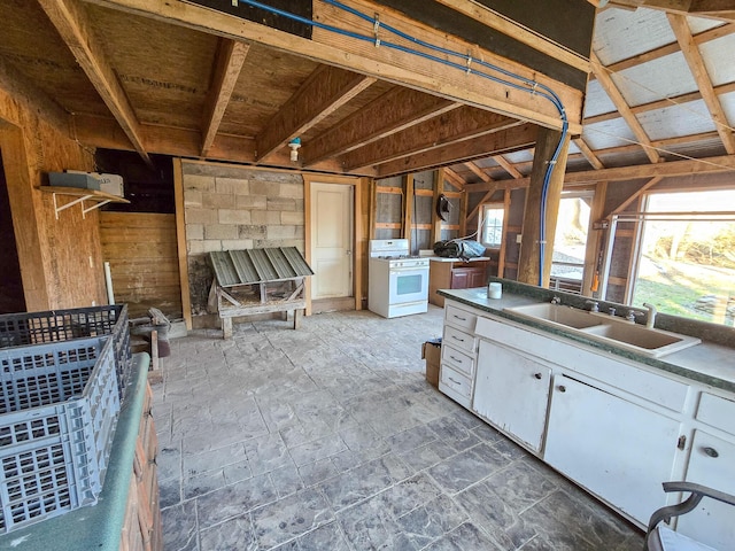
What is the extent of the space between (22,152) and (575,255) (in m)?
6.88

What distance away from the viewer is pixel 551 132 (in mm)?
2449

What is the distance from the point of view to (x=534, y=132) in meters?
2.73

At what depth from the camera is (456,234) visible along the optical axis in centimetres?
692

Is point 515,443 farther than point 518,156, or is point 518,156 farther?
point 518,156

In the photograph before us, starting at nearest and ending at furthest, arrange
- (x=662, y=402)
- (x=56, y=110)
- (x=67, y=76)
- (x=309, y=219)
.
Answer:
1. (x=662, y=402)
2. (x=67, y=76)
3. (x=56, y=110)
4. (x=309, y=219)

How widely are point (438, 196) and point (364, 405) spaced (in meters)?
4.72

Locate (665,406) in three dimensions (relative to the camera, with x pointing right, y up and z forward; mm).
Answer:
(1356, -598, 1484)

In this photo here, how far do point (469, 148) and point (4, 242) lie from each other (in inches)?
151

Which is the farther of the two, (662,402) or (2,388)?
(662,402)

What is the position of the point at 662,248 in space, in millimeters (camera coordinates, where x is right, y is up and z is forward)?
(4321, 396, 4785)

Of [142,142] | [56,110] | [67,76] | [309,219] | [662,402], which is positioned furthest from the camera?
[309,219]

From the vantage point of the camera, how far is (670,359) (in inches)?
59.3

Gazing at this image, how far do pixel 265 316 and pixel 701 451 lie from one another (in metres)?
4.65

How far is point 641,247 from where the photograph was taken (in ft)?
15.9

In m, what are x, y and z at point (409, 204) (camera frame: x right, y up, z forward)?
(0.77, 1.29, 5.98)

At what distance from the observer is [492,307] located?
92.4 inches

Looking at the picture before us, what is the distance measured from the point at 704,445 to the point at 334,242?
4653 mm

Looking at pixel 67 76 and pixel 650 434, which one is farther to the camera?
pixel 67 76

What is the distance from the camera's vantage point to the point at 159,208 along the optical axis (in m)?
4.31

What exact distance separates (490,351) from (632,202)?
14.0ft

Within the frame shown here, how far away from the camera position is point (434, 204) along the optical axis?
6.40 m

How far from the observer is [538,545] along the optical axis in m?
1.56
